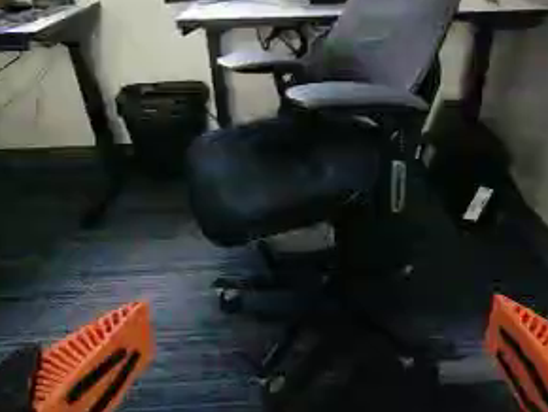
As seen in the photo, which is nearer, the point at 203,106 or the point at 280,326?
the point at 280,326

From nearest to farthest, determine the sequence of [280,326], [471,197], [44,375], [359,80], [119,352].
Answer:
1. [44,375]
2. [119,352]
3. [359,80]
4. [280,326]
5. [471,197]

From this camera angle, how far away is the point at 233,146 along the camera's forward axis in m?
1.164

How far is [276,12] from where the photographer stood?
1581mm

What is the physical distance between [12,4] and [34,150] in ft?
2.407

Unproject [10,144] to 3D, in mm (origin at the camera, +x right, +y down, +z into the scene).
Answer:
(-1314, -307, 2360)

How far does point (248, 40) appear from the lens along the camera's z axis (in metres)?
2.018

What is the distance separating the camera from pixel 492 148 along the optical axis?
1736mm

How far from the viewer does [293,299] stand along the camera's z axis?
1421 mm

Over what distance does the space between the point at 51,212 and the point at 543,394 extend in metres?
2.089

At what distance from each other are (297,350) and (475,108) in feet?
4.637

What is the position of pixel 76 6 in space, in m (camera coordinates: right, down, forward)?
(-0.786, -0.798, 1.866)

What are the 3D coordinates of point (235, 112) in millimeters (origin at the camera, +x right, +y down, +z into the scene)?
(-186, -456, 2218)

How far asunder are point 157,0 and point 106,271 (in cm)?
115.8

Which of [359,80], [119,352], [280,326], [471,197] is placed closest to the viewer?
[119,352]

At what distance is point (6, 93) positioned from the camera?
221.3 cm

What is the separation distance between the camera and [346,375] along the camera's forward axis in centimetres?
116.8

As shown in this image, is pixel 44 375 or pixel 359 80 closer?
pixel 44 375

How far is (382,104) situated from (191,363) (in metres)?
0.887

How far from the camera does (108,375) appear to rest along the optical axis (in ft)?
0.531

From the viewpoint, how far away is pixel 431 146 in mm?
2077

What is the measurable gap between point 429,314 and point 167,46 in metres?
1.592
